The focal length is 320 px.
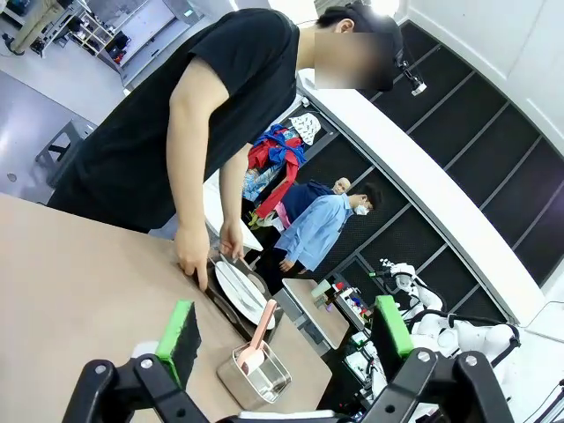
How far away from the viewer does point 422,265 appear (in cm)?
420.4

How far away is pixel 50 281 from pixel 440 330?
1235 mm

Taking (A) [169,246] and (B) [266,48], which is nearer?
(B) [266,48]

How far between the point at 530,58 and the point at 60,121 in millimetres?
5224

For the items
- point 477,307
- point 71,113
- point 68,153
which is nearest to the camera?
point 68,153

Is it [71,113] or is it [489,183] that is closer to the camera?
[71,113]

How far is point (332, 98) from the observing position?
4.55m

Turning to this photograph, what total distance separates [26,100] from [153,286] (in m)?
2.74

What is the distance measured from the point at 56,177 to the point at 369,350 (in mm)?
2390

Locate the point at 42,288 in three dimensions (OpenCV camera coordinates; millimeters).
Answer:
(-323, 98, 343)

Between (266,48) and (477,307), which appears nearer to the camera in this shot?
(266,48)

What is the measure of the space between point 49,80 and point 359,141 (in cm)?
405.0

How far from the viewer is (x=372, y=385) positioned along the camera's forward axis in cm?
188.7

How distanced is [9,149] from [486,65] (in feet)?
18.07

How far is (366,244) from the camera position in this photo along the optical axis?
450.3 centimetres

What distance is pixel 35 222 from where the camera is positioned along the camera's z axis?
1.352ft

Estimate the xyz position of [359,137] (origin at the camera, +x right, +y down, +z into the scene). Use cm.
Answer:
(112.2, -111.5, 435.4)

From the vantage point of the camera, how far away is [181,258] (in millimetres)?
726

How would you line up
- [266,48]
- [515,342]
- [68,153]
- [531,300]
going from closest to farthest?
1. [266,48]
2. [515,342]
3. [68,153]
4. [531,300]

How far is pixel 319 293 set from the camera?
98.78 inches

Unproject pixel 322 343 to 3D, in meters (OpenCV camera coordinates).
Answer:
(0.267, 0.817, 1.952)

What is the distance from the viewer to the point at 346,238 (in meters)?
4.63

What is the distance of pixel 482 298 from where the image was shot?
3.80 m
